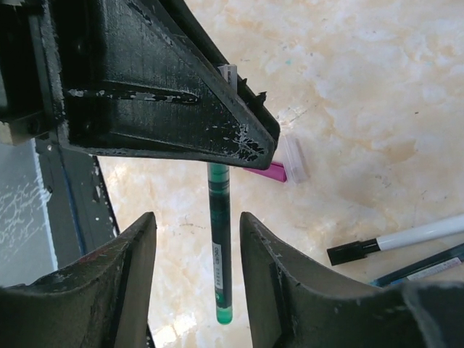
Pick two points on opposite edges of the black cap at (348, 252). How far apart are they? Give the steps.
Actual size ≈ 3.2 cm
Endpoints: (329, 257), (377, 245)
Size in the image = √((377 − 329)² + (257 − 245)²) = 49 px
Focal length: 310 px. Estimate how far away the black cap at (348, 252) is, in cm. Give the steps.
Distance = focal length × actual size / size in the image = 310 × 3.2 / 49 = 20.2 cm
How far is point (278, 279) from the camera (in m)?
0.077
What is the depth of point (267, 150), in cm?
11.7
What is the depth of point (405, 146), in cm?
21.7
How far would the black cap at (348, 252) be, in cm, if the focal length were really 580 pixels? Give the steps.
Distance = focal length × actual size / size in the image = 580 × 3.2 / 49 = 37.9 cm
